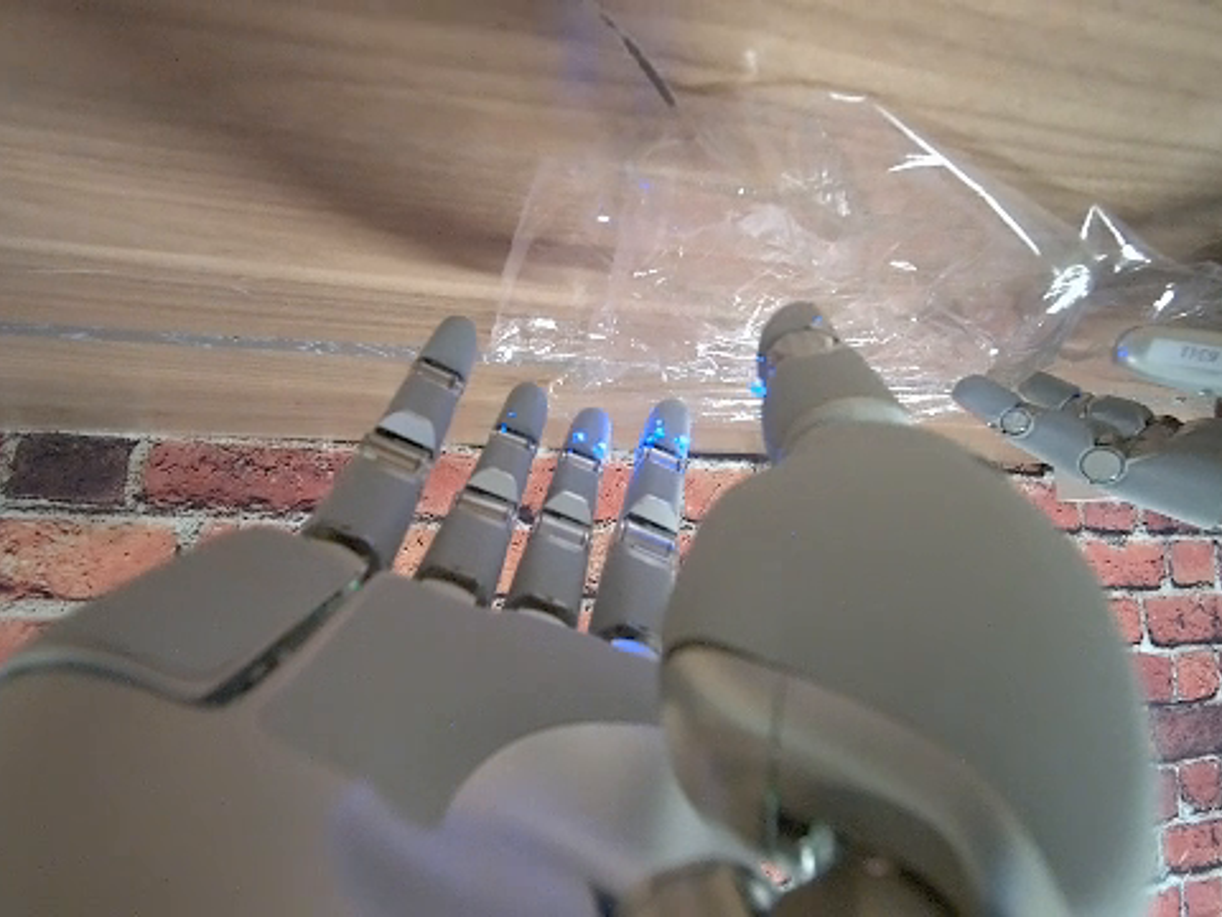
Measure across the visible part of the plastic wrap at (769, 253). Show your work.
Actual size: about 21.2 cm
Edges: (510, 261), (1139, 244)
Size in the image = sqrt((1139 - 510)^2 + (261 - 244)^2) = 629 px
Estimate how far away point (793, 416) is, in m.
0.086
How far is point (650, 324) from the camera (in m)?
0.242
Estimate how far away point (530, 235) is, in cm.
18.6
